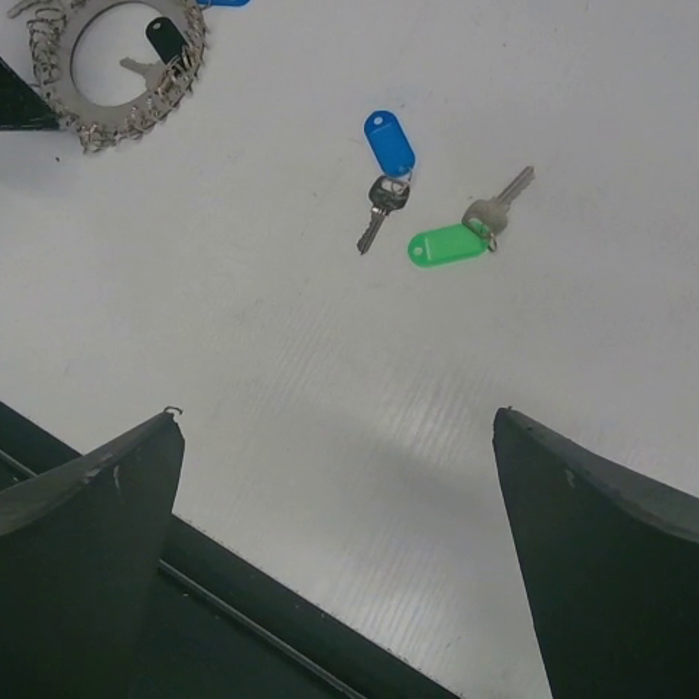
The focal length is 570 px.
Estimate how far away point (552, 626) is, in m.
0.111
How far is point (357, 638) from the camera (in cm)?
32.7
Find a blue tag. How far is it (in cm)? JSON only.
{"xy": [385, 131], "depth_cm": 36.0}
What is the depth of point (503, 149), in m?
0.343
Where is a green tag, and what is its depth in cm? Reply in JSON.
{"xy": [452, 243], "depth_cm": 34.0}
